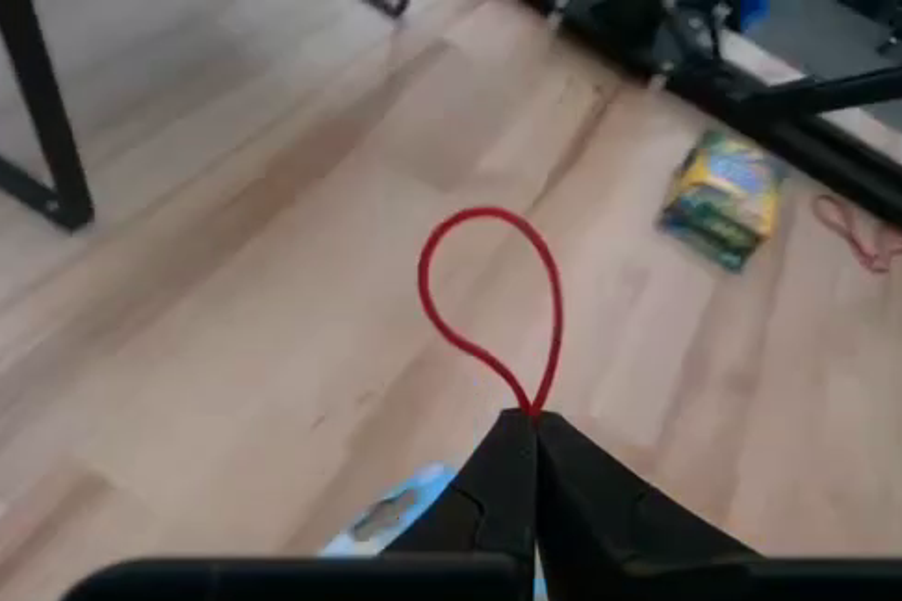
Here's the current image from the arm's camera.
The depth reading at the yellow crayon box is 44.0 centimeters.
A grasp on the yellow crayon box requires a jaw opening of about 7.9 centimeters.
